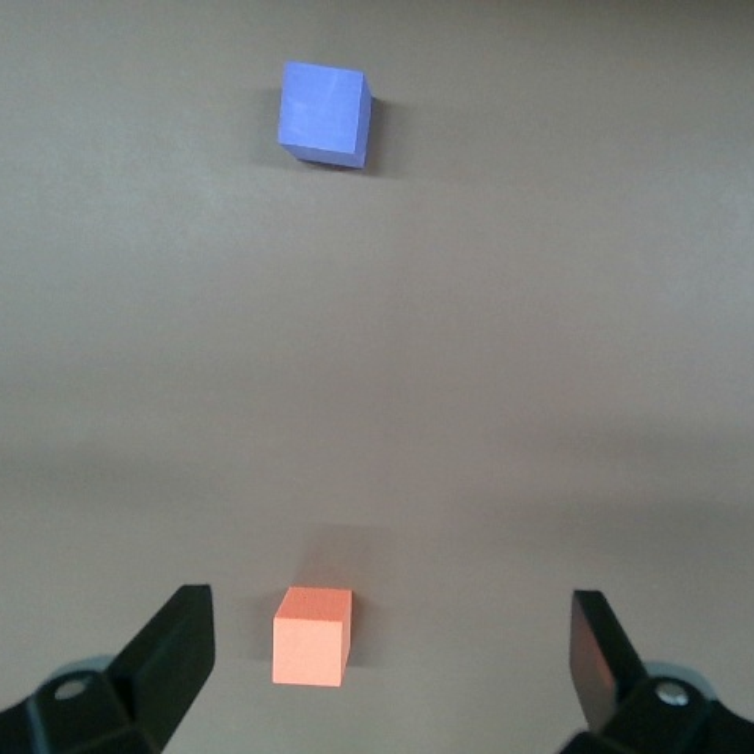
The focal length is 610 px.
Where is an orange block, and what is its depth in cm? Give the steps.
Location: (313, 616)
Edge pixels: (274, 634), (350, 638)
Span in pixels = sqrt((350 - 274)**2 + (638 - 634)**2) = 76 px
Physical span ~ 6.6 cm
Distance from the camera = focal length * physical span / span in pixels = 610 * 6.6 / 76 = 53.0 cm
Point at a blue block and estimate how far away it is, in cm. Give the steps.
Location: (324, 101)
Edge pixels: (319, 161), (330, 68)
Span in pixels = sqrt((330 - 319)**2 + (161 - 68)**2) = 94 px
Physical span ~ 6.8 cm
Distance from the camera = focal length * physical span / span in pixels = 610 * 6.8 / 94 = 44.1 cm
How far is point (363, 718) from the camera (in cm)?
60.2
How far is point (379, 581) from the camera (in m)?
0.577
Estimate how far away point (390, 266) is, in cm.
52.8
